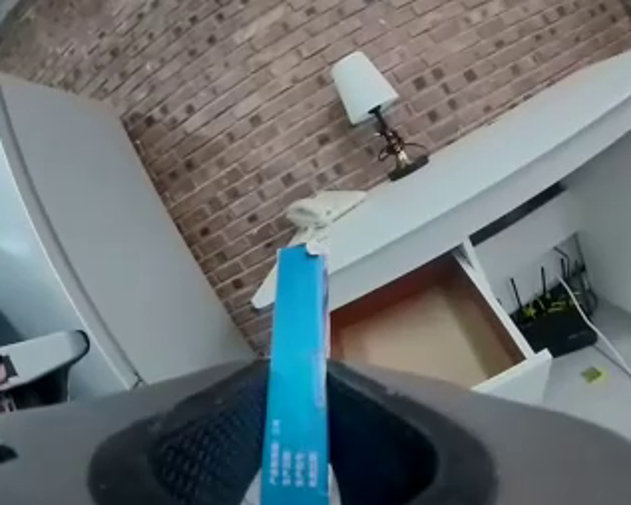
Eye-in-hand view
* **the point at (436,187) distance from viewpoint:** 526 millimeters.
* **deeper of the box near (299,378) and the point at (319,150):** The point at (319,150).
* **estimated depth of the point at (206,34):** 862 millimeters.
